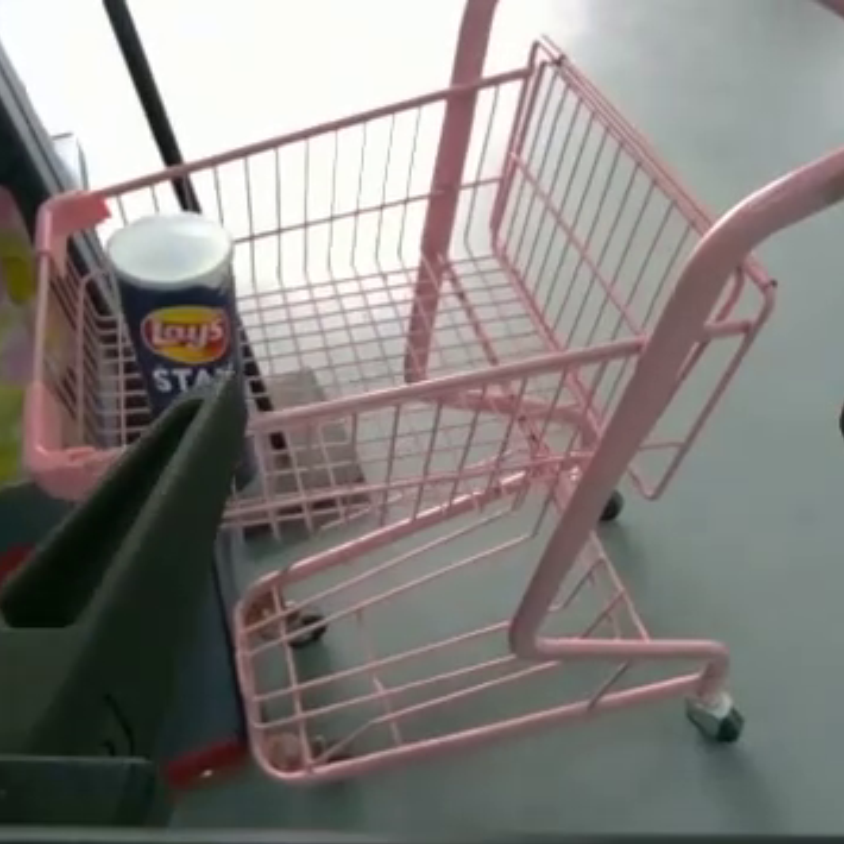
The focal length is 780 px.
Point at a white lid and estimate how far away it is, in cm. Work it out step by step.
Position in the image: (167, 250)
Opposite edges: (108, 256), (232, 246)
Span in the image = sqrt((232 - 108)^2 + (256 - 246)^2) = 124 px
True span: about 6.6 cm
Depth = focal length * true span / span in the image = 780 * 6.6 / 124 = 41.5 cm
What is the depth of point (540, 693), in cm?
109.0
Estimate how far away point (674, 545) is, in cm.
125.2
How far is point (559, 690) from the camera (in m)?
1.09
